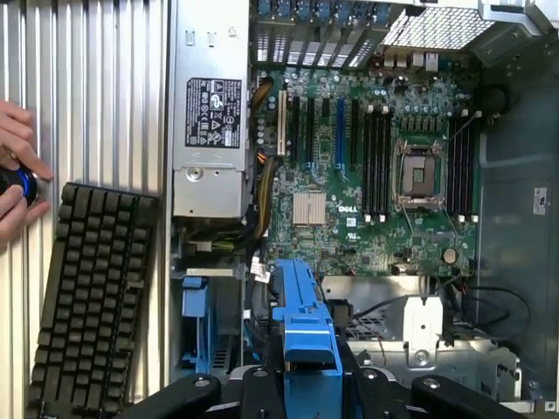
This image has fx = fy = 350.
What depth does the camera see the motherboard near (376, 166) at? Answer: 19.0 in
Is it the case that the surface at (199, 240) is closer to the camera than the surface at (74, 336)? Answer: yes
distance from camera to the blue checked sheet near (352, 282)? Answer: not in the image
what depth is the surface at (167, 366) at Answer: 13.2 in
